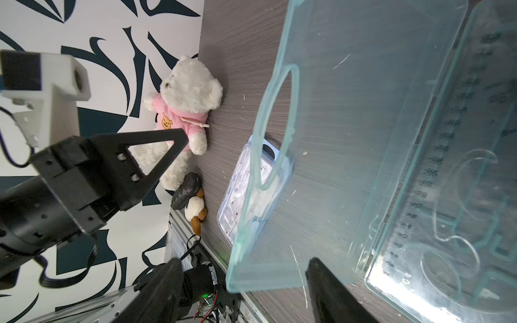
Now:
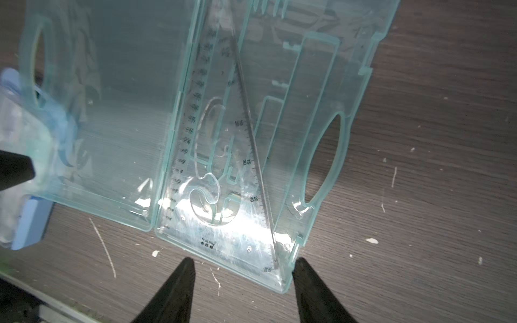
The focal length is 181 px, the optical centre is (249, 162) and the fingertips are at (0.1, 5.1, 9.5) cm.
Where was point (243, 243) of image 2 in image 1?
out of view
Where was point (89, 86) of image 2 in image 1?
[306, 140]
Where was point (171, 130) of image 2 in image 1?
[396, 182]
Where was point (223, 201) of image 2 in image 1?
[481, 277]
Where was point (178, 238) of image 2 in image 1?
[397, 300]
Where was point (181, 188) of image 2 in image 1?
[407, 245]
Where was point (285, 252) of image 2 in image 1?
out of view
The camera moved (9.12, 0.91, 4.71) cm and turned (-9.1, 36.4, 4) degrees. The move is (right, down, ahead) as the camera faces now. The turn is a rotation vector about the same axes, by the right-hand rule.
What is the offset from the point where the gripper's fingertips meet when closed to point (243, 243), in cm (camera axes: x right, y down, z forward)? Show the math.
In image 1: out of view, so can't triangulate
Depth by eye ≈ 18.3 cm
Right of the camera ≈ -0.7 cm
Down from the camera ≈ 7.6 cm
Offset = (right, down, depth) − fingertips = (-0.7, 7.6, 18.3) − (0.1, 5.1, 9.5) = (-0.8, 2.5, 8.8) cm
If I closed now, would that point be between the fingertips? no
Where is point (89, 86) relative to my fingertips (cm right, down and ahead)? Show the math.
In image 1: (306, 140)
Lens distortion: small
Corrected for the turn = (306, 140) rotated by (9.1, -36.4, -4) degrees = (184, 109)
Disparity in x = 184 − 89 = 95 px
Pixels from centre = 184 − 249 = -65 px
Depth = (focal length × move right − pixels from centre × move ahead) / disparity = (181 × 9.12 − (-65) × 4.71) / 95 = (1650.72 − (-306.15)) / 95 = 1956.87 / 95 = 20.6 cm
Right of the camera ≈ -18.2 cm
Down from the camera ≈ -8.1 cm
Offset = (right, down, depth) − fingertips = (-18.2, -8.1, 20.6) − (0.1, 5.1, 9.5) = (-18.3, -13.2, 11.1) cm
If I closed now, would that point be between the fingertips? no
